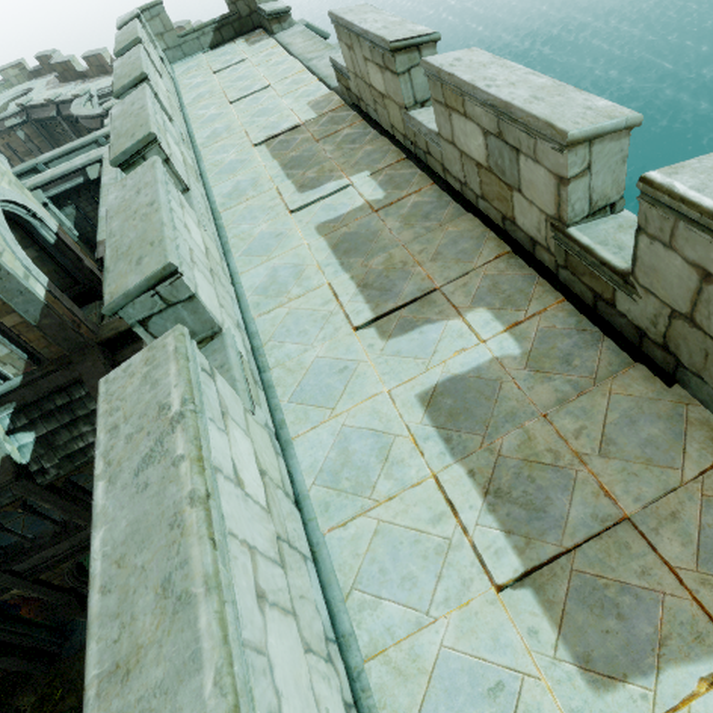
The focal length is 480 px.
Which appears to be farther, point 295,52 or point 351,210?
point 295,52

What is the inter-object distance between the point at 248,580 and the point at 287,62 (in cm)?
1152

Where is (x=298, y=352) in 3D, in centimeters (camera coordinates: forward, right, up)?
(470, -53, 4)

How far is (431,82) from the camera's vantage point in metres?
4.81

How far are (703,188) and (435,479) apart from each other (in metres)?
2.41

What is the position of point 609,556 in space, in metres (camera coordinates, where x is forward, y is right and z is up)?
(2.74, 1.50, -1.18)

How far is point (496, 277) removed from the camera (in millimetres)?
4492

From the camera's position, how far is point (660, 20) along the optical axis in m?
68.2

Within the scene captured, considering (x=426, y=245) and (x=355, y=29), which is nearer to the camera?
(x=426, y=245)

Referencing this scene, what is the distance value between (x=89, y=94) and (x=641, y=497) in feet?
136

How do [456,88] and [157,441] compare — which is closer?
[157,441]

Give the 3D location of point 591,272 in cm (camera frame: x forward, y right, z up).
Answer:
(361, 184, 66)

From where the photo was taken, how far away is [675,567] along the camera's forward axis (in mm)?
2582

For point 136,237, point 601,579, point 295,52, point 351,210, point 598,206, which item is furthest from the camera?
point 295,52

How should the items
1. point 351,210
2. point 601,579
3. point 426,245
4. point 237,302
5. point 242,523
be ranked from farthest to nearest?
point 351,210 → point 237,302 → point 426,245 → point 601,579 → point 242,523

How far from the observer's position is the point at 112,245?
4.37 meters

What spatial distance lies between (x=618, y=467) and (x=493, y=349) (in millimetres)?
1364

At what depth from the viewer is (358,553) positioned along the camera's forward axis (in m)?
3.26

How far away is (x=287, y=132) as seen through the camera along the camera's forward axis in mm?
8304

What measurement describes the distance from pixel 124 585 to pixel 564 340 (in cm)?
333

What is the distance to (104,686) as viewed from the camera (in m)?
1.93

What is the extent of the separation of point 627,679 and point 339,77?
29.1ft

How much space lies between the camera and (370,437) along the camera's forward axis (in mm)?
3793
